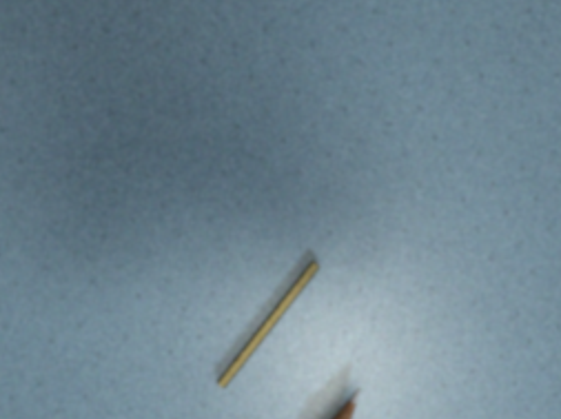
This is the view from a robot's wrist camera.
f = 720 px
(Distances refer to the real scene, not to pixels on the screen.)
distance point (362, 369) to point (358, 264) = 3.6cm
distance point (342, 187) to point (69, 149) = 8.9cm
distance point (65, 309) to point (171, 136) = 6.8cm
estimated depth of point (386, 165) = 23.7cm
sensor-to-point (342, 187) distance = 23.8cm
